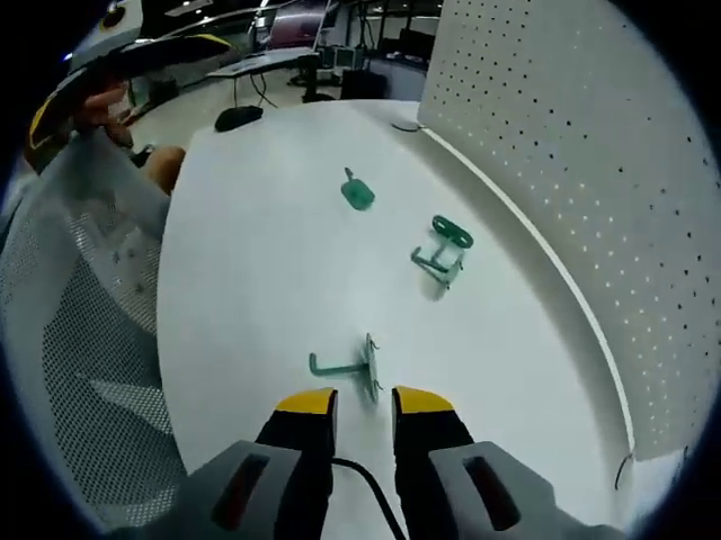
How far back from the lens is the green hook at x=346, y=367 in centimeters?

14.5 centimetres

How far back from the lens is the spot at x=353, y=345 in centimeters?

15.7 centimetres

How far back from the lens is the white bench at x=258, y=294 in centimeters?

16.9 centimetres

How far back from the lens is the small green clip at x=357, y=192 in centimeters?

22.7 centimetres

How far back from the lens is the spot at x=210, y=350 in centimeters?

13.9 centimetres

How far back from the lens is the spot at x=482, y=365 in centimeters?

15.6 centimetres

